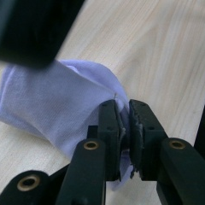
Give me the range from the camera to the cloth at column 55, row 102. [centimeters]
9.8

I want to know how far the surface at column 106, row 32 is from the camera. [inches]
7.0

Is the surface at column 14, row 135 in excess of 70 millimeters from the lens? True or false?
True.

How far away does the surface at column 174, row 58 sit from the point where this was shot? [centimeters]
16.4

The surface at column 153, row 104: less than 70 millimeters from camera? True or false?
False.

